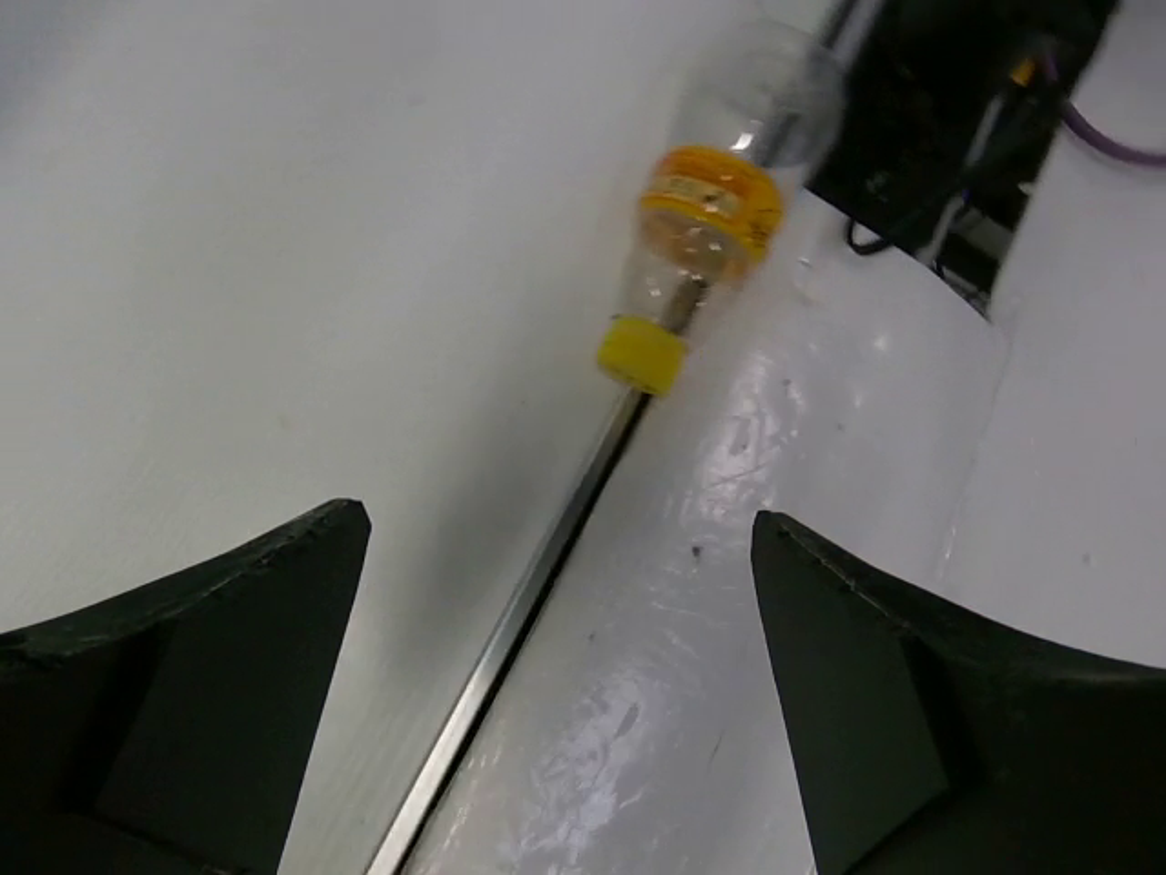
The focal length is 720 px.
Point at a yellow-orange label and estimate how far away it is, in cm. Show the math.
Position in the image: (702, 183)
Edges: (657, 167), (779, 224)
Span in the image = √((779 − 657)² + (224 − 167)²) = 135 px
Actual span ≈ 5.2 cm
Depth = focal length × actual span ÷ span in the image = 720 × 5.2 ÷ 135 = 27.7 cm
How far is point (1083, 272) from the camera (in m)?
0.36
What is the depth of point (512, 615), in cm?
27.6
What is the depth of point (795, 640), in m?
0.12
